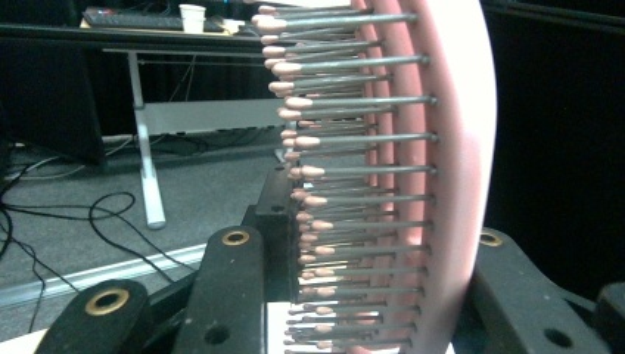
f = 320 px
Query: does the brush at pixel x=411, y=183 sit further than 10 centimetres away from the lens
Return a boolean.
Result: false
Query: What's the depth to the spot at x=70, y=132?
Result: 136 centimetres
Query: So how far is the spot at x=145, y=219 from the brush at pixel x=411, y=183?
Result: 149 centimetres
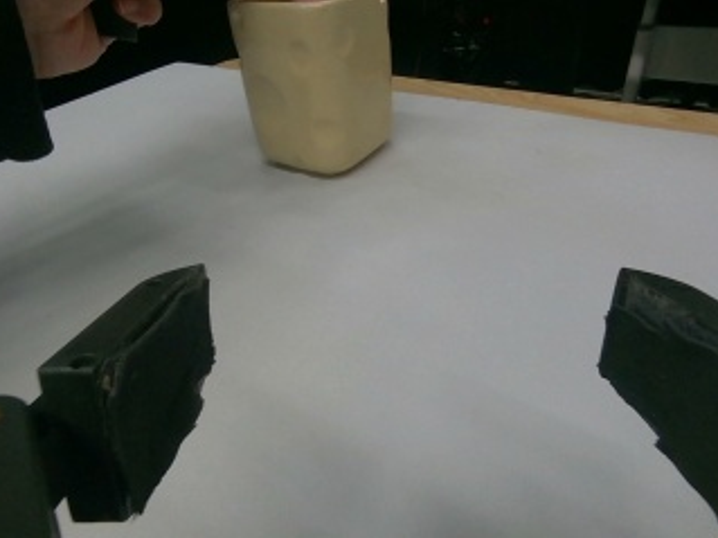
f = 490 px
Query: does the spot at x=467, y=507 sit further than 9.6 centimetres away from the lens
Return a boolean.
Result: true
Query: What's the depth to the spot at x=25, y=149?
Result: 24 centimetres
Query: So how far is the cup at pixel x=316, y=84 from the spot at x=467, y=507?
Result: 24 centimetres
